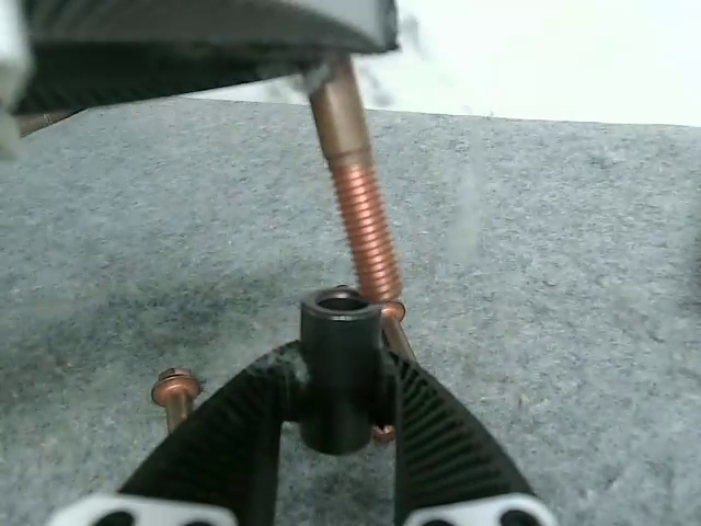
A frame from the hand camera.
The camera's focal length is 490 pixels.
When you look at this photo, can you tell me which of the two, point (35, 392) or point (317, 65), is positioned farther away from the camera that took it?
Point (35, 392)
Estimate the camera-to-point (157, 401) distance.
220mm
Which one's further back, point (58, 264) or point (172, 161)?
Point (172, 161)
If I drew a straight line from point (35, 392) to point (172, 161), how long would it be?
267mm
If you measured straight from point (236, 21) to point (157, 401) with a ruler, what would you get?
181mm
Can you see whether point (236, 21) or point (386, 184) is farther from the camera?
Point (386, 184)
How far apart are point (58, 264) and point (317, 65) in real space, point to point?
296mm
